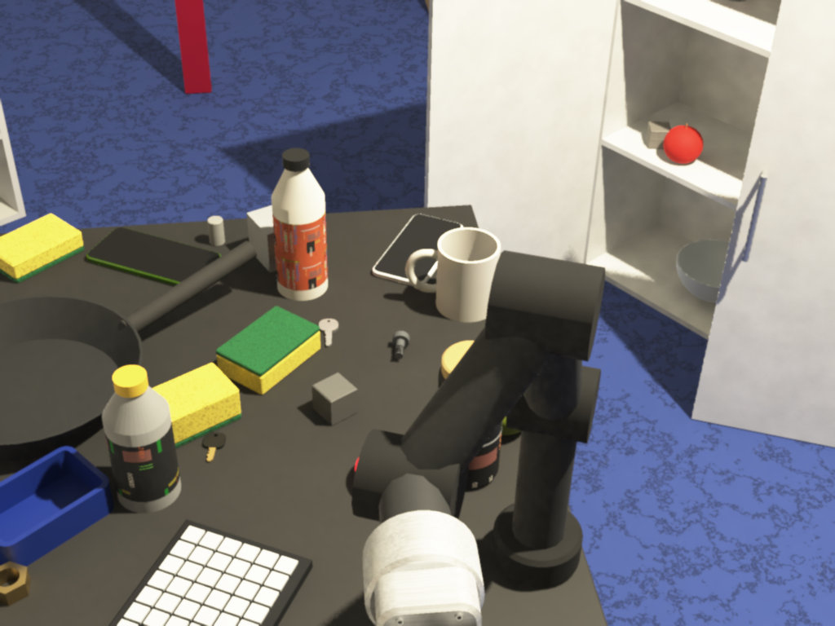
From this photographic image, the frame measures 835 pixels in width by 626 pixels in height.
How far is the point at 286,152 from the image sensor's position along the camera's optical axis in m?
1.311

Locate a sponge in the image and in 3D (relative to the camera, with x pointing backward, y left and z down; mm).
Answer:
(268, 350), at (-1272, 160, 40)

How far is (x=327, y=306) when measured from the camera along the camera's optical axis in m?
1.388

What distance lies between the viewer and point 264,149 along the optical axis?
116.32 inches

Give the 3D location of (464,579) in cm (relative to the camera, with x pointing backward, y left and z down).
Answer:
(-69.2, -2.8, 15.7)

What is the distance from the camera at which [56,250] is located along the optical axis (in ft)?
4.709

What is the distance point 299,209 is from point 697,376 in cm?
120.7

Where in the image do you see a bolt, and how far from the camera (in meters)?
[400,343], 1.312 meters

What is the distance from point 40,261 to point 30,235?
0.044 metres

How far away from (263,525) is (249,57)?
8.061ft

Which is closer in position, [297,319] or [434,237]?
[297,319]

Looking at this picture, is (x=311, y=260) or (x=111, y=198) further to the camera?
(x=111, y=198)

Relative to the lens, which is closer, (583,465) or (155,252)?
(155,252)

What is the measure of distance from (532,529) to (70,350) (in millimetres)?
576

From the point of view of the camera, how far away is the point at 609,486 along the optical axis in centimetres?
205.4

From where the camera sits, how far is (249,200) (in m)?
2.764

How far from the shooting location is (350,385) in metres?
1.226

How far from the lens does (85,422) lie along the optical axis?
1.158 m

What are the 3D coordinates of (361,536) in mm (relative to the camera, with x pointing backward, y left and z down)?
(-1107, 52, 210)
